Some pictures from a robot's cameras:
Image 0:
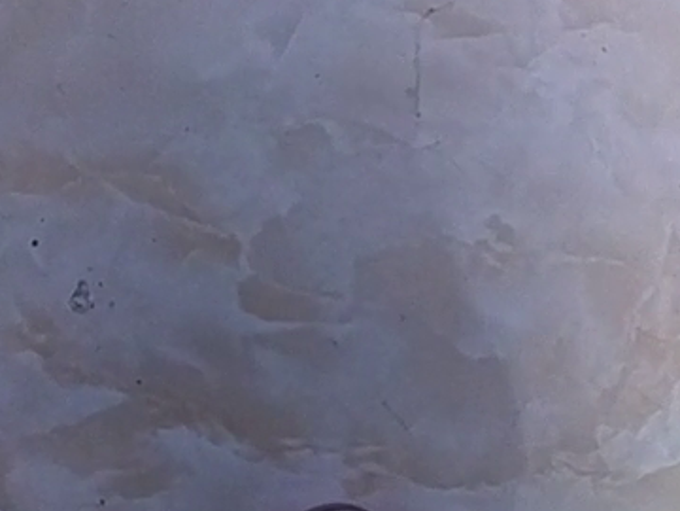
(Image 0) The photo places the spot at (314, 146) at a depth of 4.9 inches.
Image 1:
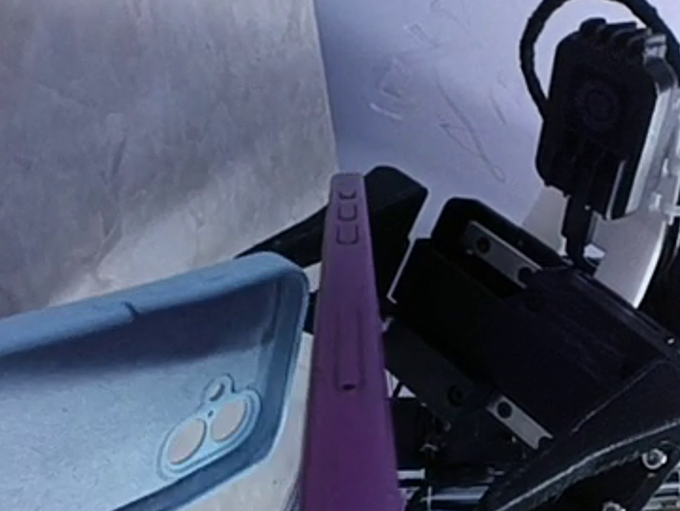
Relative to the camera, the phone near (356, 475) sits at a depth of 2.7 inches.
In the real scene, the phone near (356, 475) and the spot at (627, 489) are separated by 5.2 inches, point to point.
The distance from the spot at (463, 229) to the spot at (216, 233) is 6.1 inches.
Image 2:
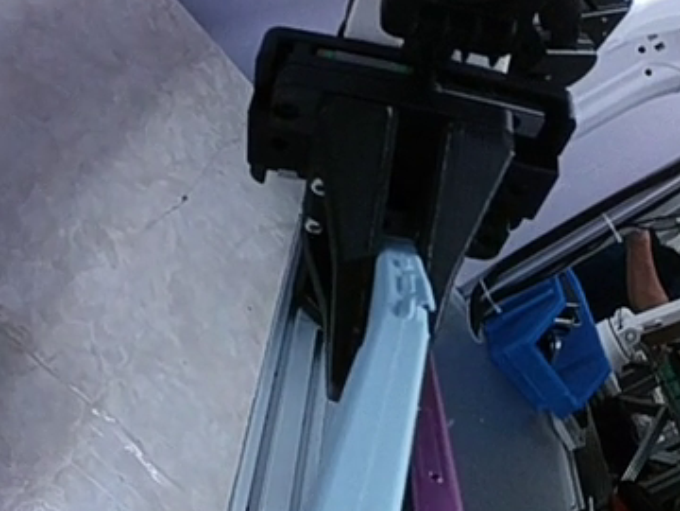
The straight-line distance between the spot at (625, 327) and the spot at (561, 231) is 23.5 inches.
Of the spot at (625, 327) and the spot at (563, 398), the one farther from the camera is the spot at (625, 327).
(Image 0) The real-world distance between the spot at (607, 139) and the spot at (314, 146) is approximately 2.5 inches.
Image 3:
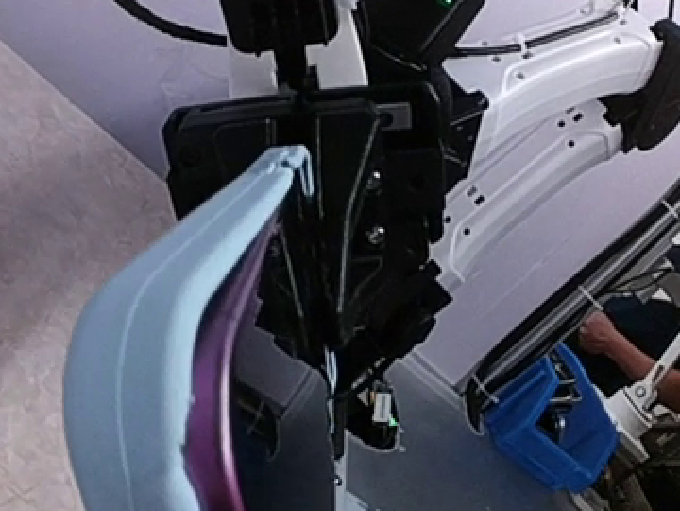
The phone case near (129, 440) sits 2.0 inches from the camera.
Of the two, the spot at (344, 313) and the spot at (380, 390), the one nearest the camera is the spot at (344, 313).
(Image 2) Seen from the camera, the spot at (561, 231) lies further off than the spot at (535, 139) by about 22.9 inches.
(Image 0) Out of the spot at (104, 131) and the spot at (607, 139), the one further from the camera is the spot at (607, 139).
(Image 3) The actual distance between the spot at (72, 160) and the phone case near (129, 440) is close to 22.1 inches.
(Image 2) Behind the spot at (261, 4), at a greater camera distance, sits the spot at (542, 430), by 6.4 inches.
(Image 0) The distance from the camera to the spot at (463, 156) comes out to 5.1 inches.
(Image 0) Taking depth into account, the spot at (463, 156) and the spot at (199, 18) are 2.3 inches apart.
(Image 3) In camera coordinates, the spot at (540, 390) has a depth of 30.2 inches.
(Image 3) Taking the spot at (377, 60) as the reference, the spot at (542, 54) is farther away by 4.5 inches.
